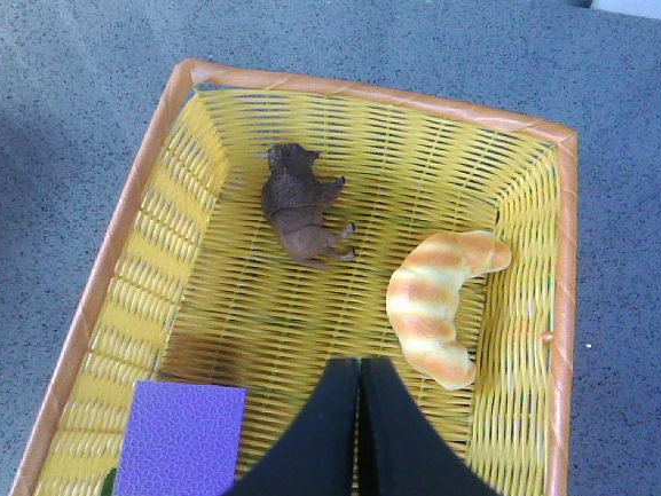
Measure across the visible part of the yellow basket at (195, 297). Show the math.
True span ≈ 29.2 cm
Edges: (80, 303), (573, 326)
Span in pixels = √((573 − 80)² + (326 − 303)²) = 494 px
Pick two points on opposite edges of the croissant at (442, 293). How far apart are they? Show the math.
True span ≈ 9.9 cm
Edges: (419, 370), (462, 232)
Span in pixels = √((462 − 419)² + (370 − 232)²) = 145 px
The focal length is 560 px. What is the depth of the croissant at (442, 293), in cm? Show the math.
Distance from the camera = focal length × true span / span in pixels = 560 × 9.9 / 145 = 38.2 cm
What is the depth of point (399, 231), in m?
0.42
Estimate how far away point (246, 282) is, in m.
0.40
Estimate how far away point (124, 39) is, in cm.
48.9
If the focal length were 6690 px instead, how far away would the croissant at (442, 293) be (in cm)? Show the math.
Distance from the camera = focal length × true span / span in pixels = 6690 × 9.9 / 145 = 456.8 cm
